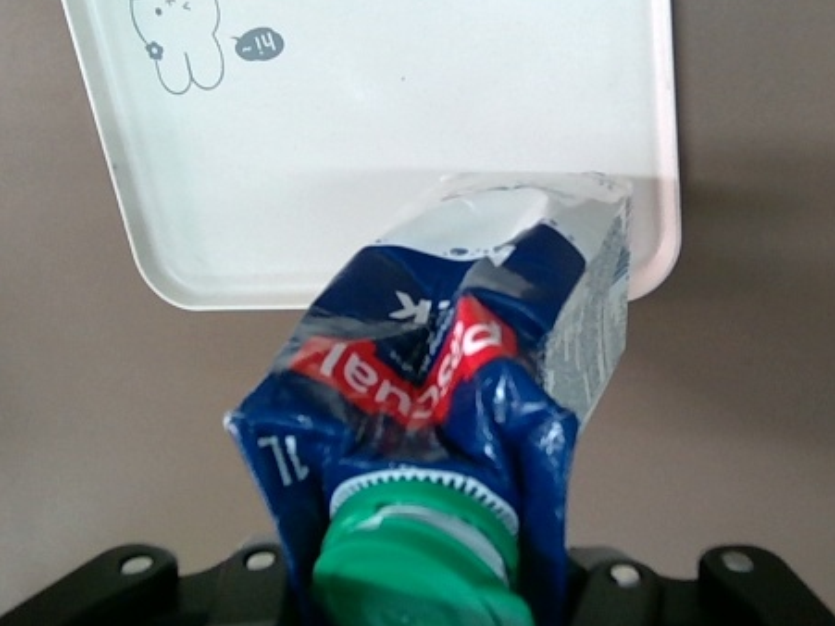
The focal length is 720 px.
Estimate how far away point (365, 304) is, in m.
0.13
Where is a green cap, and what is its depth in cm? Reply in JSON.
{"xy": [417, 569], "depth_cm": 9.1}
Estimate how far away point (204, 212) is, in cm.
40.8
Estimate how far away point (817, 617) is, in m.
0.09
